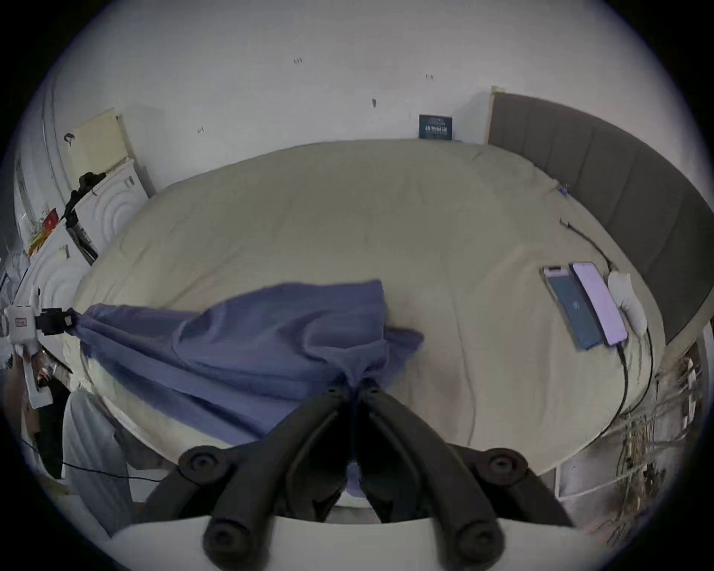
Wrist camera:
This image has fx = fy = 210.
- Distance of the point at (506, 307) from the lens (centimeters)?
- It's about 21.7 centimeters away.
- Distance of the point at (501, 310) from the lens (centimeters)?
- It's about 21.4 centimeters away.
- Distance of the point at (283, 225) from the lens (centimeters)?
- It's about 34.9 centimeters away.
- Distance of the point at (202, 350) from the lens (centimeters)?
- It's about 18.0 centimeters away.
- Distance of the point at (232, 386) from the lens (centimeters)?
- It's about 16.7 centimeters away.
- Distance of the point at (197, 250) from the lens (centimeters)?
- It's about 33.4 centimeters away.
